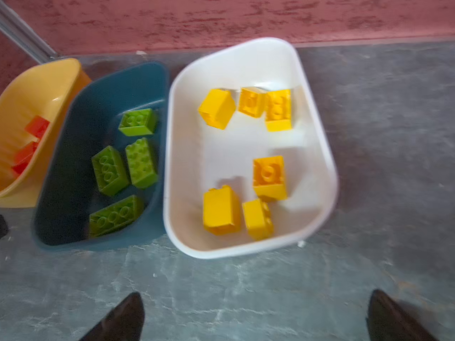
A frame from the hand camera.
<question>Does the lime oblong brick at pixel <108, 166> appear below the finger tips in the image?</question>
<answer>No.</answer>
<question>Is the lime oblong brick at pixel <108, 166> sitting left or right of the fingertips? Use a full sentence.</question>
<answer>In this image, the lime oblong brick at pixel <108, 166> sits on the gripper's left.</answer>
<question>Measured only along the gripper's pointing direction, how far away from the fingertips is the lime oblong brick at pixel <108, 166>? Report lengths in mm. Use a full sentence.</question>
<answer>Looking down the gripper's axis, the fingertips are behind the lime oblong brick at pixel <108, 166> by 247 mm.</answer>
